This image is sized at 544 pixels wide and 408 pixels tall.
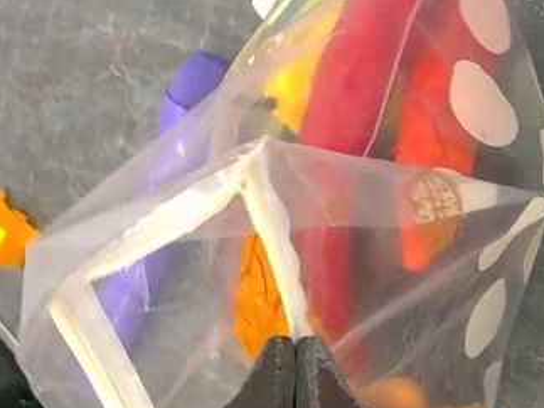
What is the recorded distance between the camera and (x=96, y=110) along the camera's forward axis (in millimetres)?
527

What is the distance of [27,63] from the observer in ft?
1.915

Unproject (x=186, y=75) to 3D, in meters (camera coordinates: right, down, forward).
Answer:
(-0.046, -0.070, 0.411)

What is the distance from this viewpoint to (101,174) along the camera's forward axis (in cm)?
51.8

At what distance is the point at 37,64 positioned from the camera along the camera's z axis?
22.64 inches

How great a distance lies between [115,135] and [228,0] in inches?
4.88

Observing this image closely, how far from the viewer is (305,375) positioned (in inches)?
4.57

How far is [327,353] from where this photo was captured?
0.129 meters

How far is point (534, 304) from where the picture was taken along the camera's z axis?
0.325 m

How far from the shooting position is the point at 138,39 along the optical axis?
507 millimetres

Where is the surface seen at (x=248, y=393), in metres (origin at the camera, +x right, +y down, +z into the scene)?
(-0.003, 0.028, 0.107)

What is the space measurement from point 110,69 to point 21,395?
246 millimetres

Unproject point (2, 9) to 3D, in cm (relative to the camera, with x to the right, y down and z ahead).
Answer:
(-21.7, -15.6, 61.3)

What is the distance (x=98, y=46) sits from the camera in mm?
533
